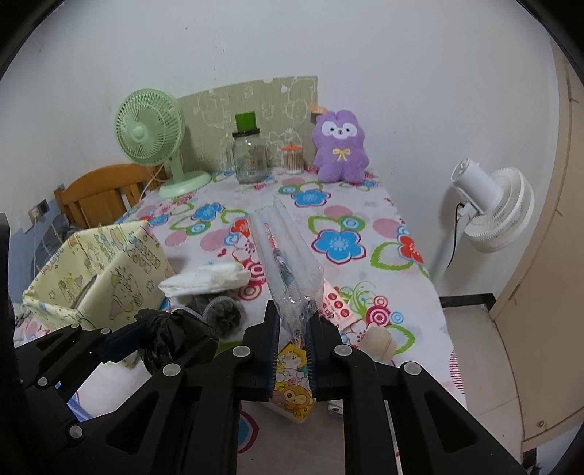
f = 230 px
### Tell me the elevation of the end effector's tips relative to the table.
9.2 cm.

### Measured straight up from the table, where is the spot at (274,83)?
26.5 cm.

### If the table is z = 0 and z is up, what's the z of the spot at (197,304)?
3.1 cm.

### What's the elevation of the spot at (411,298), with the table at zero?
0.0 cm.

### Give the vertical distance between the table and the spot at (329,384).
12.3 cm.

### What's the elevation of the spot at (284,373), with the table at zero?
2.4 cm.

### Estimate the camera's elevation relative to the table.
19.9 cm.

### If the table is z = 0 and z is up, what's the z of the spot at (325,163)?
4.7 cm.

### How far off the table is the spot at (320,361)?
12.2 cm.

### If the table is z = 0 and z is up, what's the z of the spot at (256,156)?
7.0 cm.

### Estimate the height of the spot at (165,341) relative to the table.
9.4 cm.

